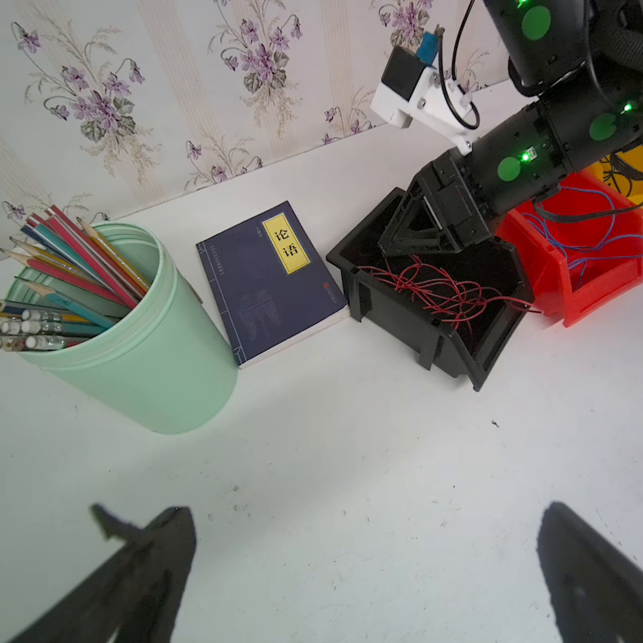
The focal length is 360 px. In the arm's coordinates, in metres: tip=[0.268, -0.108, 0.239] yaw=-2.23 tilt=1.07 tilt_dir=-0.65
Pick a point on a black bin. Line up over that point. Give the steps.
Black bin: pixel (421, 334)
Spot straight below the gripper: (373, 560)
Error right in the picture ≈ 0.047 m
Error up in the picture ≈ 0.160 m
Picture right, in the arm's axes = (cos(yaw), sin(yaw)) = (cos(-2.23), sin(-2.23)) = (-0.612, -0.790)
Picture up, in the arm's axes = (-sin(yaw), cos(yaw)) = (0.790, -0.612)
Move = error right · picture right + error up · picture up = 0.047 · (-0.612, -0.790) + 0.160 · (0.790, -0.612) = (0.098, -0.135) m
Goal = tip + move = (0.268, -0.108) + (0.098, -0.135) = (0.366, -0.243) m
Length of the move = √(0.098² + (-0.135)²) = 0.167 m
Lined up to begin with (within 0.02 m)? 0.167 ≥ 0.02, so no
